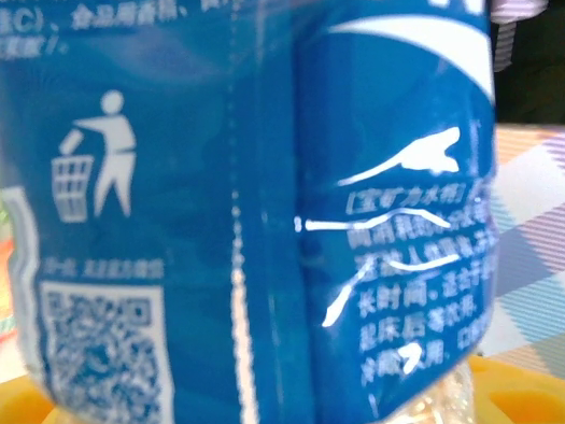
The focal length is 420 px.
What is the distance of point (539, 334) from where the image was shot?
0.64 meters

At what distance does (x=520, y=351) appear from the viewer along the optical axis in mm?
665

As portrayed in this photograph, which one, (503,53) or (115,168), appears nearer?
(115,168)

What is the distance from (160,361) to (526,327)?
72.5 centimetres

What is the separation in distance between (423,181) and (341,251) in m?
0.02

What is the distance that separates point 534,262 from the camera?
24.03 inches

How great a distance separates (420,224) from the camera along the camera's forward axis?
0.210 feet

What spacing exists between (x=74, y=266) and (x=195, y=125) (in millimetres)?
27

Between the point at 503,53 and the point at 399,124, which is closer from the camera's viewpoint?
the point at 399,124

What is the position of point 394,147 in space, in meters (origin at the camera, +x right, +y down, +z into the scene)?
(0.016, -0.009, 0.061)

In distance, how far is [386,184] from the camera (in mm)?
62

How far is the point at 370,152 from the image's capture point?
60 mm

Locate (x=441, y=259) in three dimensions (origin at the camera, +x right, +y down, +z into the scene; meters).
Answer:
(0.024, 0.007, 0.064)

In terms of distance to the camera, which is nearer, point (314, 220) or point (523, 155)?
point (314, 220)

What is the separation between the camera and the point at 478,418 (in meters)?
0.06

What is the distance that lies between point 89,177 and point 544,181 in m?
0.64

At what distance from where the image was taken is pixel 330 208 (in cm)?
6.0

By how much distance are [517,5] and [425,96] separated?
1.919ft

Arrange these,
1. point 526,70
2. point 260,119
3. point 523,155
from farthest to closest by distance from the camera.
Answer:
point 523,155 > point 526,70 > point 260,119

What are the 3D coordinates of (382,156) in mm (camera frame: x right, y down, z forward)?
(14, -8, 61)

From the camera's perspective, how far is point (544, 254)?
1.970ft

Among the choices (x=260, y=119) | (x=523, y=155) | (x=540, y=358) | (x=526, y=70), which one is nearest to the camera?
(x=260, y=119)
